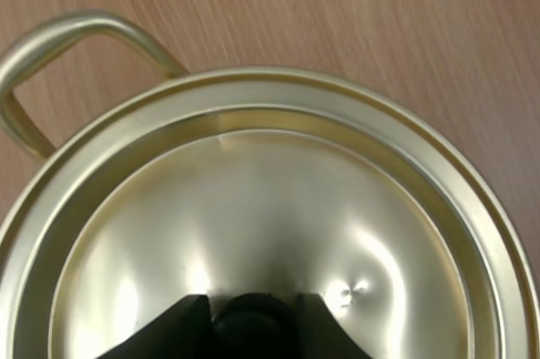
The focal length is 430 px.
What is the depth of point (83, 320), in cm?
14.2
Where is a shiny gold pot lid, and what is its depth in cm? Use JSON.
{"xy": [284, 183], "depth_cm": 14.5}
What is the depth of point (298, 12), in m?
0.21
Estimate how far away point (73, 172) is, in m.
0.14
